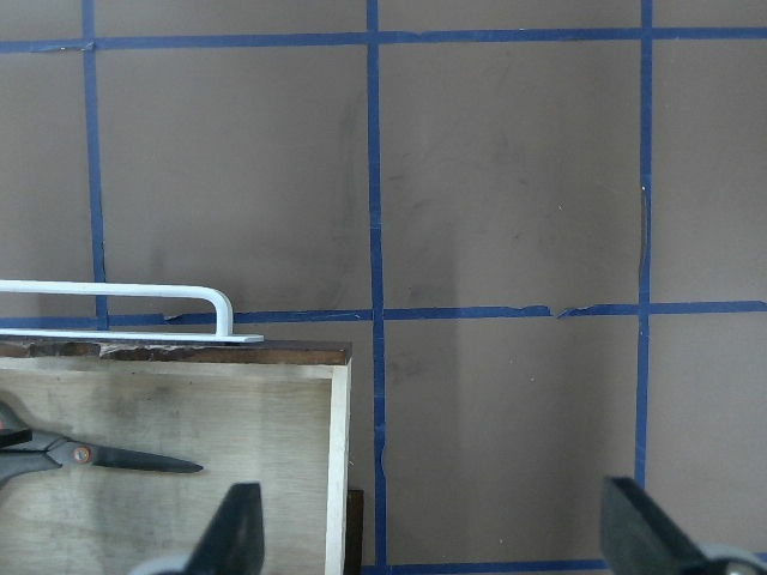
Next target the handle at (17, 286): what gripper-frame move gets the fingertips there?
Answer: left 239 mm; up 42 mm; forward 185 mm
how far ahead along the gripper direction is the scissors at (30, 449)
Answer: 196 mm
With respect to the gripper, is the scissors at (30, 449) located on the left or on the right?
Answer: left
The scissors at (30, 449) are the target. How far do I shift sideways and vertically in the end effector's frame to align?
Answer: left 245 mm; down 66 mm
